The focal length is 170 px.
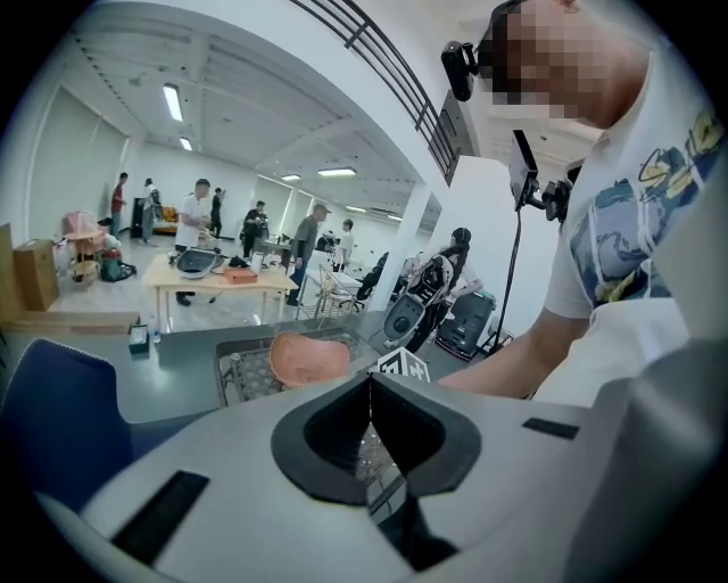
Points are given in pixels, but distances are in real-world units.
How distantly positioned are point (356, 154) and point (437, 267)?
274.5 cm

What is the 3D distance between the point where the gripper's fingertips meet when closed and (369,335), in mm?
2282

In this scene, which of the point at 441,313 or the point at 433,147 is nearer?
the point at 441,313

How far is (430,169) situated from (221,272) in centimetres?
332.0

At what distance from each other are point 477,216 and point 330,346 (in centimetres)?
350.9

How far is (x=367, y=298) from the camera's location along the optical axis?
348.9 cm

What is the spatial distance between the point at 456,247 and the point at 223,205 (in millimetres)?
6466

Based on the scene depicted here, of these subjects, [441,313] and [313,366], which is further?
[441,313]

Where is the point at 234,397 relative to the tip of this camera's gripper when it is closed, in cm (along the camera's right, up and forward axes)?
(-35.3, -23.3, 23.0)

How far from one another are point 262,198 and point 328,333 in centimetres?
606.5

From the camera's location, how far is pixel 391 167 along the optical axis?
286.6 centimetres

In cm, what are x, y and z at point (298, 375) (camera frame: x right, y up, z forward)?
(-21.6, -27.5, 49.2)

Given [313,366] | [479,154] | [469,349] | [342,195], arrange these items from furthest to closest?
1. [342,195]
2. [479,154]
3. [469,349]
4. [313,366]

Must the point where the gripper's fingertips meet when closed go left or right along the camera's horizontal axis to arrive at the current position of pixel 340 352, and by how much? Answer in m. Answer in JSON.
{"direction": "left", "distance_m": 0.097}

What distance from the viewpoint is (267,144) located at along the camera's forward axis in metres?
2.87

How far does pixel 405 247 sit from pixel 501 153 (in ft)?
14.23

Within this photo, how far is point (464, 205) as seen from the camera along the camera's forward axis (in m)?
2.95

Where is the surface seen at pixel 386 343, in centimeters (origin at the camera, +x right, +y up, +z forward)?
(25.5, -70.8, 216.6)

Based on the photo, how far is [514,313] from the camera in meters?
2.35

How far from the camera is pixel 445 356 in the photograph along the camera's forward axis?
2.35 meters

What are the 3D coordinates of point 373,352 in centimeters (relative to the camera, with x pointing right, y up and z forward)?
(3.4, -30.1, 78.5)

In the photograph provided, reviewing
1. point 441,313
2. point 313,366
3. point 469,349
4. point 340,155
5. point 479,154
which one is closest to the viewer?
point 313,366

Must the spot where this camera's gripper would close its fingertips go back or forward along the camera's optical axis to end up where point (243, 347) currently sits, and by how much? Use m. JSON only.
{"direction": "forward", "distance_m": 0.403}

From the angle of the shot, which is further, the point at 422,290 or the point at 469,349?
the point at 469,349

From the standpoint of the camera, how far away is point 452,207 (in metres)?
3.12

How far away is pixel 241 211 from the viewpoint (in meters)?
4.73

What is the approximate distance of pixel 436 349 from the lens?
2.51m
